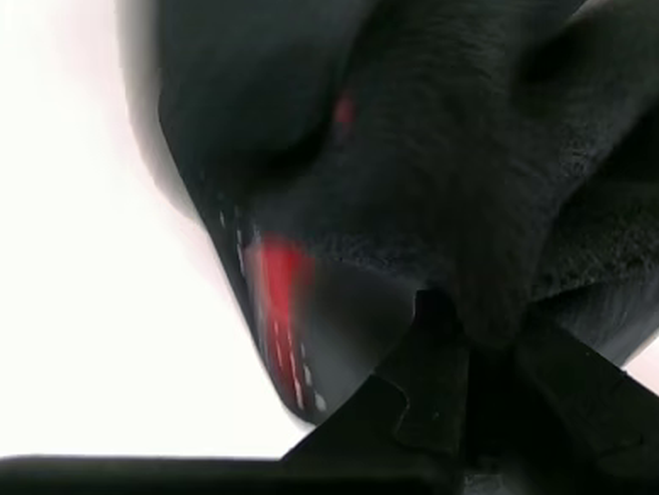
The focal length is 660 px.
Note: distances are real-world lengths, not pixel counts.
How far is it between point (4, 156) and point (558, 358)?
0.32 metres

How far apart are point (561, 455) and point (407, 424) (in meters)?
0.02

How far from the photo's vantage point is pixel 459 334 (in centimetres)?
8.4

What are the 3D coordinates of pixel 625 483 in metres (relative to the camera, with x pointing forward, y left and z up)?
(0.050, -0.023, -0.018)

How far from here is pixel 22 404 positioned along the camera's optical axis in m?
0.37

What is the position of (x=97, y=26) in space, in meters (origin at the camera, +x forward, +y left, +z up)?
(0.308, 0.105, 0.102)

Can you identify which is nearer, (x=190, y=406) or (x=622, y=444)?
(x=622, y=444)

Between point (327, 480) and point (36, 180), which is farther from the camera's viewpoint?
point (36, 180)

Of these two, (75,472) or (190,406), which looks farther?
(190,406)

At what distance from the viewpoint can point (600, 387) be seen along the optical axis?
0.07m

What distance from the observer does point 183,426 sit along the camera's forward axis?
363 mm

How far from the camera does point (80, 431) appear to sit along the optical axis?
0.37 meters

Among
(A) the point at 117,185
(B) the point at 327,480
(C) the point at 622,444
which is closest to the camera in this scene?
(B) the point at 327,480

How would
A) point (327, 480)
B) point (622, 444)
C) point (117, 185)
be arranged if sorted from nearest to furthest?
point (327, 480) < point (622, 444) < point (117, 185)

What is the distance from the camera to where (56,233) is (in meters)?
0.34

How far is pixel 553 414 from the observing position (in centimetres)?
6.5

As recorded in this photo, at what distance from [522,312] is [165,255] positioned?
0.27 meters

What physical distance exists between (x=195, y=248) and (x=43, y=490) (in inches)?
11.95

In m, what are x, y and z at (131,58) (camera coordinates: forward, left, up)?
(0.311, 0.091, 0.088)

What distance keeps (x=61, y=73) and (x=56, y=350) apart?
0.14 m

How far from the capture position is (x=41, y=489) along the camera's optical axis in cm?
3.6

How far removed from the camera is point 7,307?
353 mm

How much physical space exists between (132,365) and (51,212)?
0.285ft
